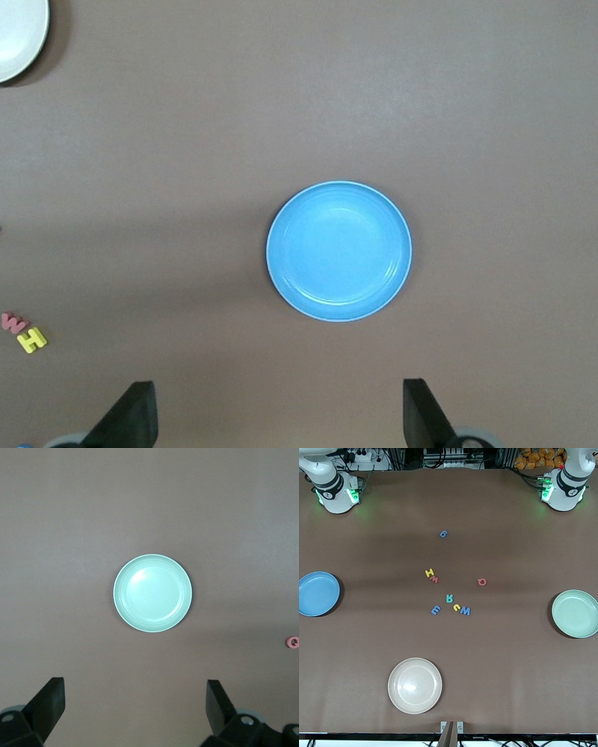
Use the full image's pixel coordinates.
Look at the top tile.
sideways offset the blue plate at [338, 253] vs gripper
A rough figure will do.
Right 58 millimeters
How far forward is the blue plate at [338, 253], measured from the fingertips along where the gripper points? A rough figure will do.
425 millimeters
